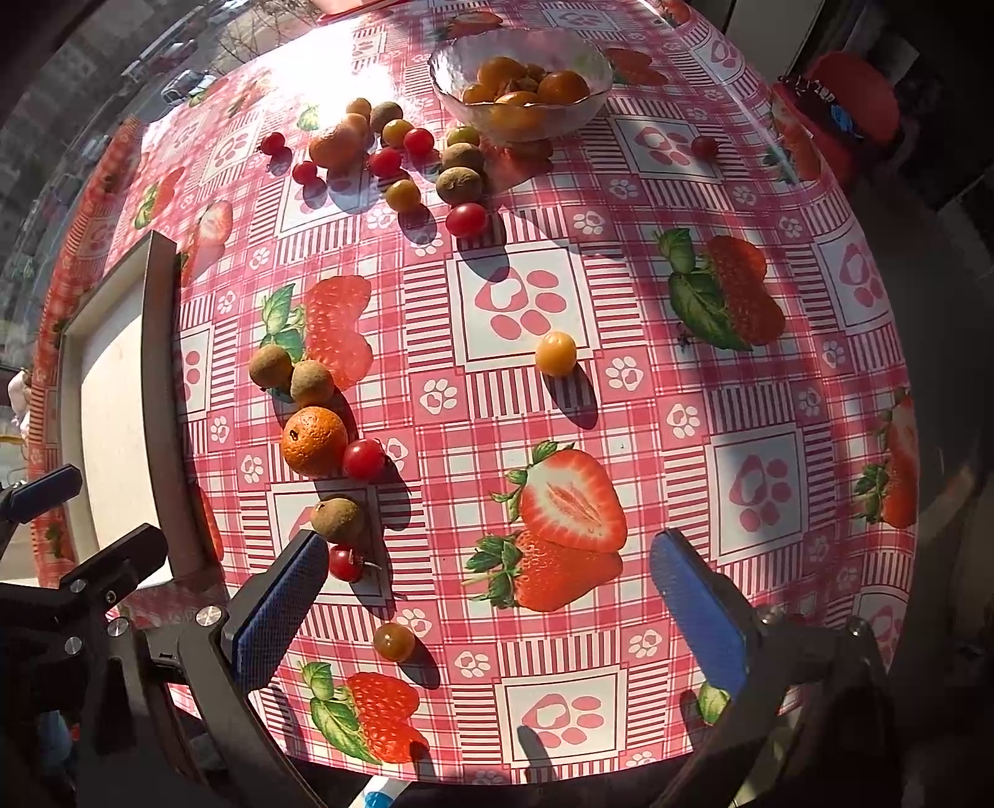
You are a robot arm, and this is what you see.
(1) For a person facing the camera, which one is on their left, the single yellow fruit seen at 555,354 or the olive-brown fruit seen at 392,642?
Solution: The single yellow fruit.
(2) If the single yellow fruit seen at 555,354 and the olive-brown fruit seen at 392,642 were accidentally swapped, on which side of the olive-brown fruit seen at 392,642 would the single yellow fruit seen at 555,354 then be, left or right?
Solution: Left.
